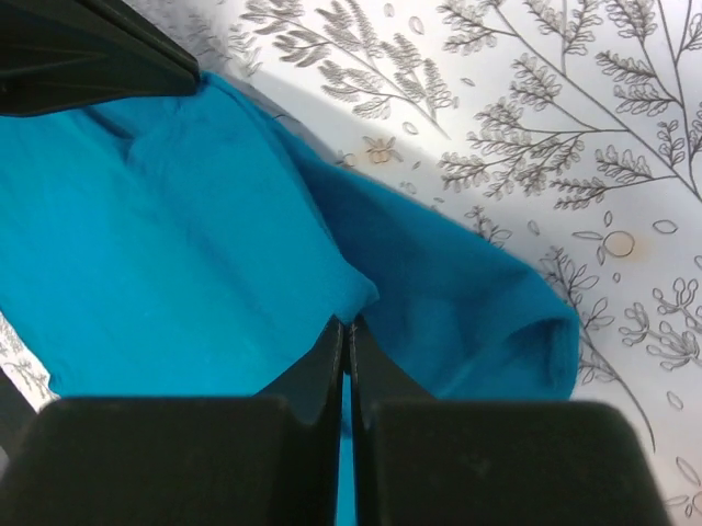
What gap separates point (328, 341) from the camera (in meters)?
0.116

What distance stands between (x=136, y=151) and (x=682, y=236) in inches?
9.93

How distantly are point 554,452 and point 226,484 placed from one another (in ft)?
0.078

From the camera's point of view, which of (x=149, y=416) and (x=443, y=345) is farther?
(x=443, y=345)

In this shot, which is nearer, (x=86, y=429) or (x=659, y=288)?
(x=86, y=429)

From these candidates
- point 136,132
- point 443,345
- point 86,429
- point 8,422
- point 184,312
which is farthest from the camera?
point 8,422

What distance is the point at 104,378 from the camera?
34.0 centimetres

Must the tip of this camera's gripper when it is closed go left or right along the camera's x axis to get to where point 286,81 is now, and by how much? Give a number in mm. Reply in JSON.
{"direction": "left", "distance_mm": 28}

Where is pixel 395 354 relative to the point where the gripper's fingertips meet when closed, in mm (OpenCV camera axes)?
(20, 19, 38)

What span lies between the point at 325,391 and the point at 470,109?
122 mm

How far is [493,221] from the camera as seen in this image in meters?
0.164

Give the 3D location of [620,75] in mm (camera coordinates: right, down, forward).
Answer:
(84, -60, 133)

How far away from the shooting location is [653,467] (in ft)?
0.517

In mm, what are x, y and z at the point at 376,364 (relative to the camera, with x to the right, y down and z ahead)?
(6, 22, 98)

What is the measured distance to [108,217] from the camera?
0.280m

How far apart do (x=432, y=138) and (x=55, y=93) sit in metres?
0.158

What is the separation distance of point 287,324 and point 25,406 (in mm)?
398

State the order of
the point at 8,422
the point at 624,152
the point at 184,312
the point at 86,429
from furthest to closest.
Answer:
the point at 8,422
the point at 184,312
the point at 624,152
the point at 86,429

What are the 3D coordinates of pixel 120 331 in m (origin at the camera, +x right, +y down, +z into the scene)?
(-0.169, 0.047, 0.312)

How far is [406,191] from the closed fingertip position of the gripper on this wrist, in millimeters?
63

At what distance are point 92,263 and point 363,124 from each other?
0.236 meters

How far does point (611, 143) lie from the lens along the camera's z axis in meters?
0.139

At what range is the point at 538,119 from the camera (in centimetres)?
14.8

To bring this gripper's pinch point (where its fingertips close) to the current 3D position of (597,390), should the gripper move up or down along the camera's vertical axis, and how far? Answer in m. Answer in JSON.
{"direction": "down", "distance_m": 0.027}

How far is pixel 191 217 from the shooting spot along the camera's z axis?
234mm

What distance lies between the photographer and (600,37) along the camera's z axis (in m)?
0.133

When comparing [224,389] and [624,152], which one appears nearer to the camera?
[624,152]
